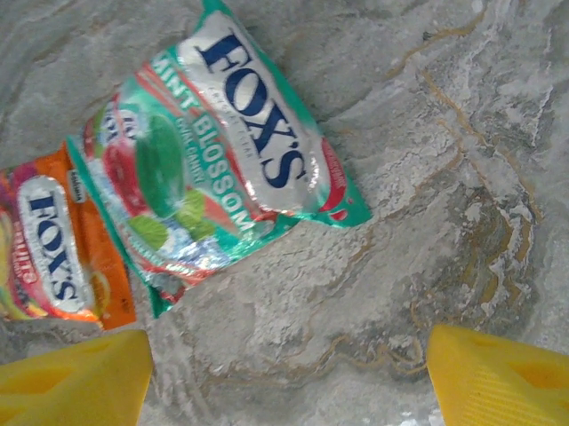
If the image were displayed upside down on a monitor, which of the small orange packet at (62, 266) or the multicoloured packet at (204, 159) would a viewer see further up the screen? The small orange packet.
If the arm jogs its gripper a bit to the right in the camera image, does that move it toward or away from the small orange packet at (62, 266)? Away from.
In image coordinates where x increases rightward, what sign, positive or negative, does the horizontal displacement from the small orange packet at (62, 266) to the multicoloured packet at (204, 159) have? Positive.
